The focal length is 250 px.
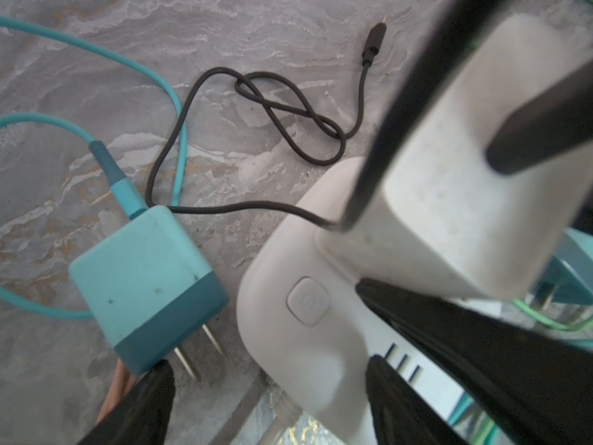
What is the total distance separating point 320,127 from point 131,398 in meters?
0.136

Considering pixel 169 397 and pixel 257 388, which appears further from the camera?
pixel 257 388

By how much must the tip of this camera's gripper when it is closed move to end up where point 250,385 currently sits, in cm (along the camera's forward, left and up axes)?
(2.4, 1.1, -2.1)

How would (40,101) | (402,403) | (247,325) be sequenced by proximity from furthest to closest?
(40,101) → (247,325) → (402,403)

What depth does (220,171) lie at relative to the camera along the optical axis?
0.424 feet

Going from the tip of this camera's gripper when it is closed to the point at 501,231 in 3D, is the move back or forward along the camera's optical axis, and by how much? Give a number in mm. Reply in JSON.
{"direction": "back", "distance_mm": 42}

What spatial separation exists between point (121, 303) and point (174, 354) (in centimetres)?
4.5

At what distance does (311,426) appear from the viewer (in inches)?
4.71

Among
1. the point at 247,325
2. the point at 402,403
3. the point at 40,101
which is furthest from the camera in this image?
the point at 40,101

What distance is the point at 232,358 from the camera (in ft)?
0.383

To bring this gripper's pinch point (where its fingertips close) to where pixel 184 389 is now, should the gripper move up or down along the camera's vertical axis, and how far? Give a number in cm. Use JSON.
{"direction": "down", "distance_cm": 2.0}

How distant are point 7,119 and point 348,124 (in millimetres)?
178

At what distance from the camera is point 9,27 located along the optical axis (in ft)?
0.373

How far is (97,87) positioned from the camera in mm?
121

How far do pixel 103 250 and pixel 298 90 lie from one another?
11.8cm

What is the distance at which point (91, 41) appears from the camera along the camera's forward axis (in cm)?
12.4

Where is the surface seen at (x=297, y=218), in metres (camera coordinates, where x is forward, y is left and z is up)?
(0.105, 0.001, 0.001)

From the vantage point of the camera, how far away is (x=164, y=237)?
8.7cm

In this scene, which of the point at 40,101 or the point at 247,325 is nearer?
the point at 247,325

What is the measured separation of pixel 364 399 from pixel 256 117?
134mm

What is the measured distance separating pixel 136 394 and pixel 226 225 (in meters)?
0.074

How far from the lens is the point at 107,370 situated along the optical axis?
10.4 cm

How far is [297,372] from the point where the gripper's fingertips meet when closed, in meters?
0.011

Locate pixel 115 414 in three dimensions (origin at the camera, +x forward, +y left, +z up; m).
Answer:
(0.062, 0.049, -0.049)

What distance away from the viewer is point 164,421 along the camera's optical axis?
0.080 metres

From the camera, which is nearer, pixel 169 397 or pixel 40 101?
pixel 169 397

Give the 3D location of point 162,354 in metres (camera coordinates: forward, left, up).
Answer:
(0.082, 0.047, -0.043)
